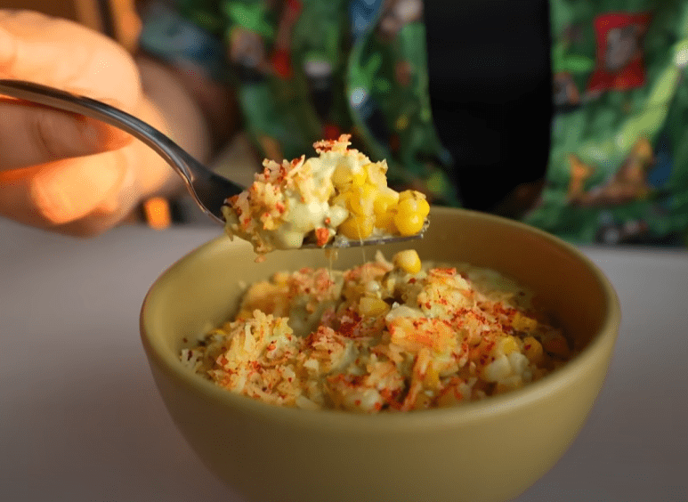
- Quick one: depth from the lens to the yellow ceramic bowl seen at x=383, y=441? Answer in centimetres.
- about 25.1 cm
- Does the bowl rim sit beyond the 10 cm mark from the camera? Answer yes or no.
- yes
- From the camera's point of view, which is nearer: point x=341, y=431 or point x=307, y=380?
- point x=341, y=431
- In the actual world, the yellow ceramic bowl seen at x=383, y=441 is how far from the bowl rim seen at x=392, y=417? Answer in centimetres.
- about 0.7 cm
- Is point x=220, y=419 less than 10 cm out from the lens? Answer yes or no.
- no
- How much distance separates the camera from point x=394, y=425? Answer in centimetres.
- about 25.0 cm
